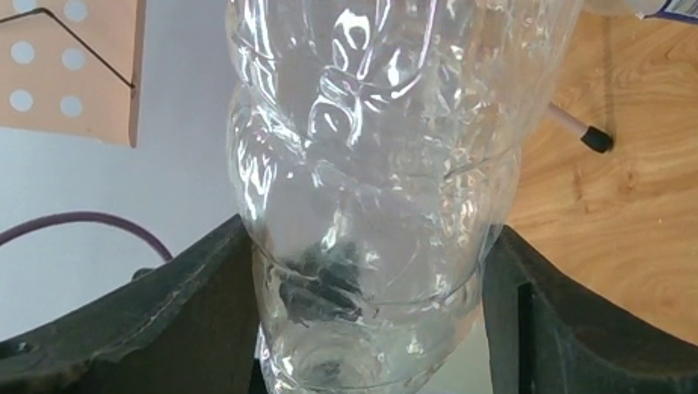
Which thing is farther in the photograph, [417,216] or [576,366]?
[417,216]

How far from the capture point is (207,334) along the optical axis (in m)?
0.11

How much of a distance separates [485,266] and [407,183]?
0.100ft

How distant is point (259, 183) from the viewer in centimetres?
12.3

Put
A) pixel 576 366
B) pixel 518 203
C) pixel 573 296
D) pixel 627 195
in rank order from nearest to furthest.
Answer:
pixel 576 366 < pixel 573 296 < pixel 627 195 < pixel 518 203

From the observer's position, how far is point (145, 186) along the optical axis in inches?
36.24

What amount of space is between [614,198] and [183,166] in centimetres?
59.1

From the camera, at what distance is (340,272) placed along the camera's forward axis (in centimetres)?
12.5

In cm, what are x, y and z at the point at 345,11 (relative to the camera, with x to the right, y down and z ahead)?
(-0.1, -3.0, 10.3)

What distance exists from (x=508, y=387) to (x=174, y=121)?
88.1 centimetres

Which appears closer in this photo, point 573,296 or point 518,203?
point 573,296

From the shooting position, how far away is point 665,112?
0.51m

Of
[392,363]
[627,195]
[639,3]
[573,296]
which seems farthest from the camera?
[627,195]

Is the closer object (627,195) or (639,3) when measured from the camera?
(639,3)

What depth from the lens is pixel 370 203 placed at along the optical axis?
11.8cm

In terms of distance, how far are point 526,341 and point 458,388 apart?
0.67 metres

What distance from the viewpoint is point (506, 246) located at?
0.12m

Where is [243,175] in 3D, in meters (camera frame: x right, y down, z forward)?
(-0.020, -0.004, 0.126)

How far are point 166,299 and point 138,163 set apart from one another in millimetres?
869

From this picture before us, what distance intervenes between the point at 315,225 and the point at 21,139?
0.90 meters

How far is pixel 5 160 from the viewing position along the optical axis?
90.0cm

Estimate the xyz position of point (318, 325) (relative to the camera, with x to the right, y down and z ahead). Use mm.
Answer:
(-6, 25, 132)

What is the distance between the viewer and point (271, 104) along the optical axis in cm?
11.4
